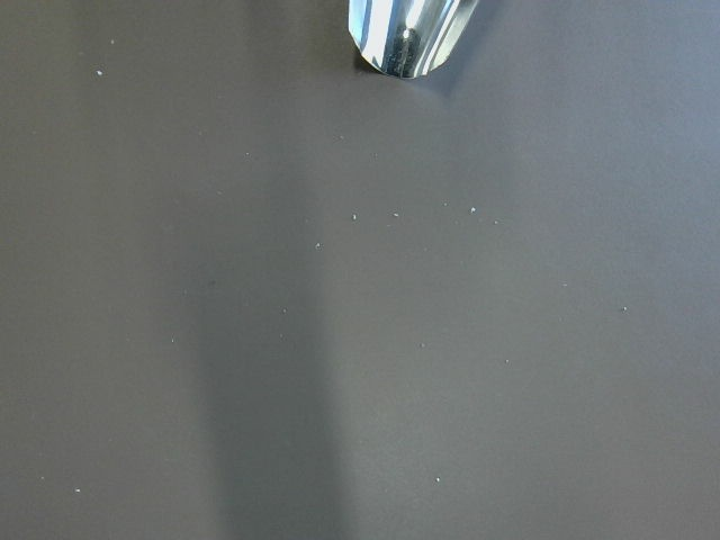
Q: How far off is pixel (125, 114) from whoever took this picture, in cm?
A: 36.4 cm
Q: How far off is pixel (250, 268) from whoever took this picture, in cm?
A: 36.3 cm
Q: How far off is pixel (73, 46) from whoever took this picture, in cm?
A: 36.4 cm
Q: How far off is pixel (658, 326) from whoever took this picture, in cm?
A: 34.6 cm
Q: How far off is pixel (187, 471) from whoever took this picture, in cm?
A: 37.1 cm
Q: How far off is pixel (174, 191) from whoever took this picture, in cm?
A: 36.4 cm
